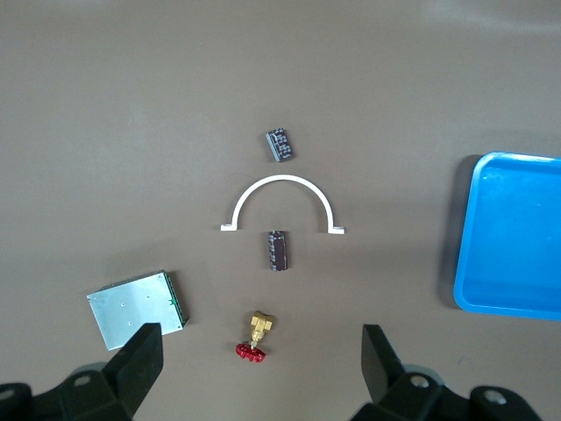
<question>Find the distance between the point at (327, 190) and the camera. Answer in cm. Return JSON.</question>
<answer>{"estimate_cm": 56.2}</answer>
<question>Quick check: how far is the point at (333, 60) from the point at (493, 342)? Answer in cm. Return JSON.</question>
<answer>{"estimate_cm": 55.7}</answer>
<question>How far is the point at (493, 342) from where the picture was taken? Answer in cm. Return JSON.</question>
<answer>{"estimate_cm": 59.5}</answer>
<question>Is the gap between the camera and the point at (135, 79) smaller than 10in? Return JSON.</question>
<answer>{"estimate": false}</answer>
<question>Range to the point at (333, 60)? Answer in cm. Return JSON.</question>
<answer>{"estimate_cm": 53.9}</answer>
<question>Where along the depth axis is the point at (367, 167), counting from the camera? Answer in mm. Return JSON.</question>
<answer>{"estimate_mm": 559}</answer>
